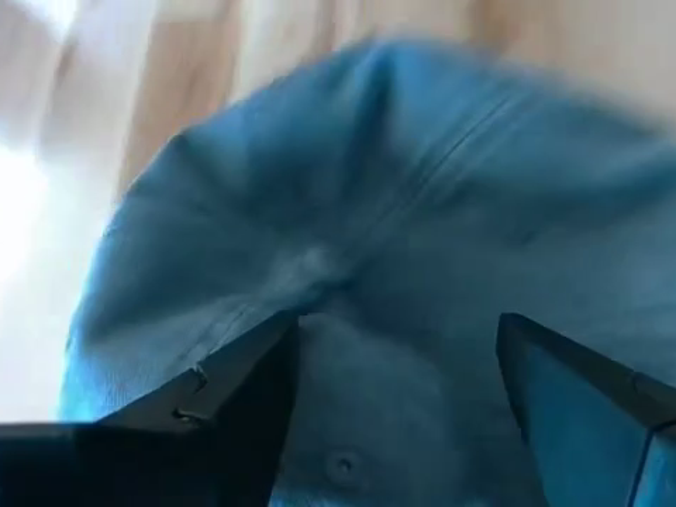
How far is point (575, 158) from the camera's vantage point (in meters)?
0.139

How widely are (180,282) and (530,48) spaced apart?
0.534 feet

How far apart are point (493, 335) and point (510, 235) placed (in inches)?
1.30

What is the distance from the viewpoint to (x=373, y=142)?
143 millimetres

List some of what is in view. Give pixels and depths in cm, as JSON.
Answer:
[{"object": "hat fabric", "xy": [478, 211], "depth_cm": 14.5}]

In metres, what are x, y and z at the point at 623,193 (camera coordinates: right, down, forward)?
(0.092, -0.019, 0.140)

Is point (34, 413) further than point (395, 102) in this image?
Yes

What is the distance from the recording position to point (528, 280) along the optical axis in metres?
0.143

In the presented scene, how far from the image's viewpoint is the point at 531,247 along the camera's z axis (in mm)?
145

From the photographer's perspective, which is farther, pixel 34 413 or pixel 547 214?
pixel 34 413

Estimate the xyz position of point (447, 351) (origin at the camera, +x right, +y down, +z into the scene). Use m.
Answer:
(0.034, 0.030, 0.138)

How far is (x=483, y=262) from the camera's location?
14.6 centimetres

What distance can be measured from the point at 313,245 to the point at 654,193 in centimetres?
11.1

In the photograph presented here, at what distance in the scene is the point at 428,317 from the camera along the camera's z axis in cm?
14.2

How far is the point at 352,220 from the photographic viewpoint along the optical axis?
0.147m

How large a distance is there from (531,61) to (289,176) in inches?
4.50

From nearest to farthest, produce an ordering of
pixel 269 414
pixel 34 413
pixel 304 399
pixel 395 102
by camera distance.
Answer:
pixel 269 414 < pixel 304 399 < pixel 395 102 < pixel 34 413

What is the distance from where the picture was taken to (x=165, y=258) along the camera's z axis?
129 millimetres
